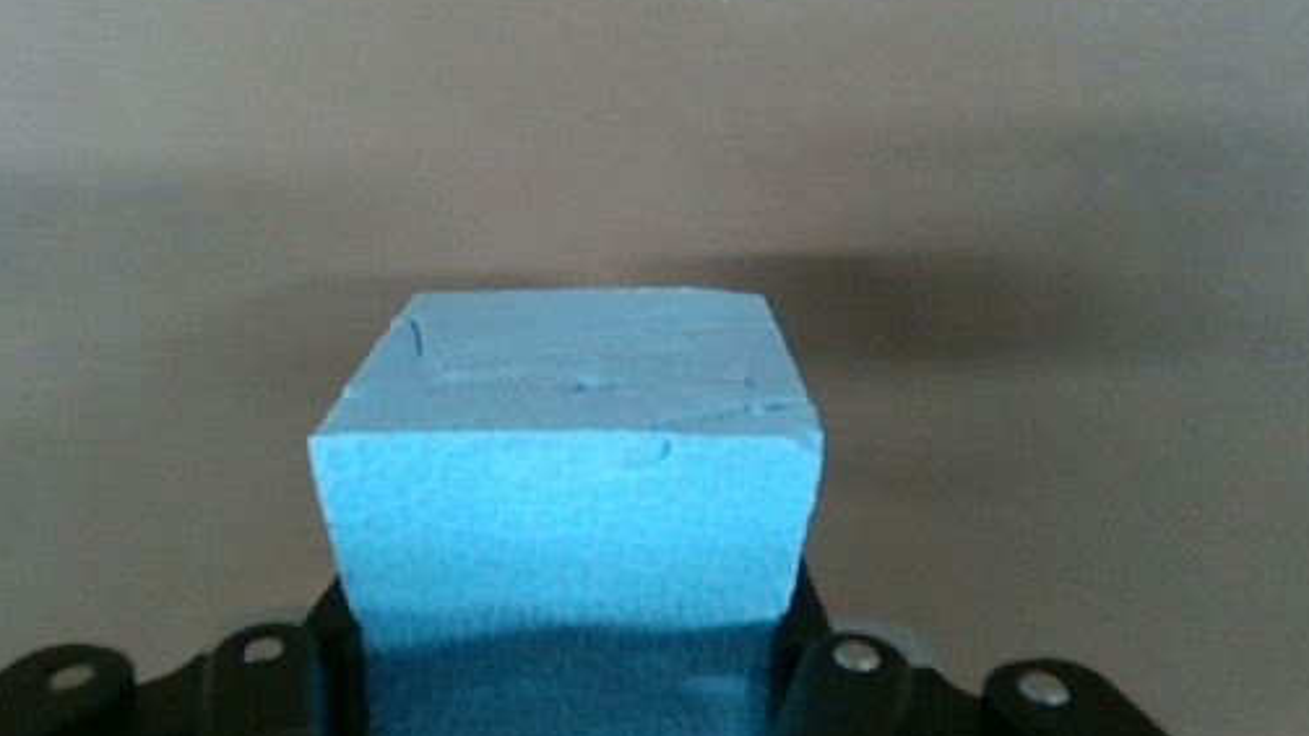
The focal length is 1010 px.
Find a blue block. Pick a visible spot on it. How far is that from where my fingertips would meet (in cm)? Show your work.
Where the fingertips would meet: at (585, 603), depth ≈ 16.4 cm
Blue block: at (568, 477), depth ≈ 11.1 cm
Ahead = object depth - fingertip depth = 11.1 - 16.4 = -5.3 cm
Right of the fingertips ≈ 0.2 cm
Down from the fingertips ≈ -3.4 cm
Straight-line distance = √(ahead² + right² + down²) = √((-5.3)² + 0.2² + (-3.4)²) = 6.3 cm
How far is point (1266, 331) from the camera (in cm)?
28.1
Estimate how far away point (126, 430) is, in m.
0.26
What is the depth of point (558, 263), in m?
0.26
